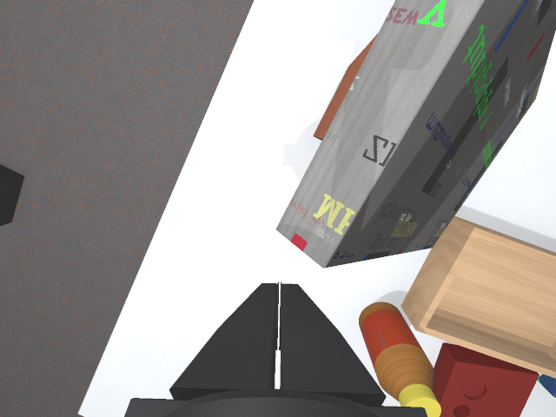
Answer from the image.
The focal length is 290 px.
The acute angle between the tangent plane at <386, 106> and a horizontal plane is 39 degrees.
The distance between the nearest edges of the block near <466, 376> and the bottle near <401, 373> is 6 centimetres.
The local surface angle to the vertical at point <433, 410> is 90 degrees.
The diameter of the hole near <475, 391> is 3 centimetres.
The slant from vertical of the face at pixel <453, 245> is 0 degrees.
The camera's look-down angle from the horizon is 75 degrees.
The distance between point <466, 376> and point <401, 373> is 14 centimetres.
